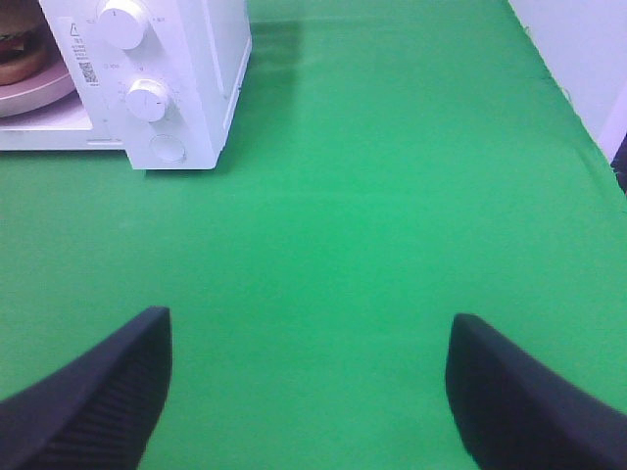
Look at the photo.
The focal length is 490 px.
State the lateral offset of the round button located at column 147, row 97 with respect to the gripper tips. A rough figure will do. 15cm to the left
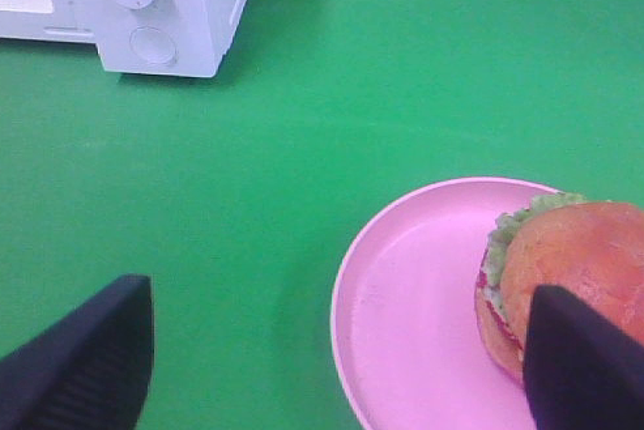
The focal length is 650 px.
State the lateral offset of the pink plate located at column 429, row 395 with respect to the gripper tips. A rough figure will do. 5cm to the right
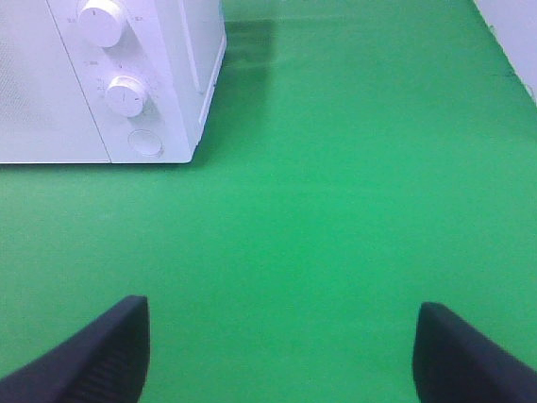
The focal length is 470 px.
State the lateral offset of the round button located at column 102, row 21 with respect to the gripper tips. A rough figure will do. 15cm to the left
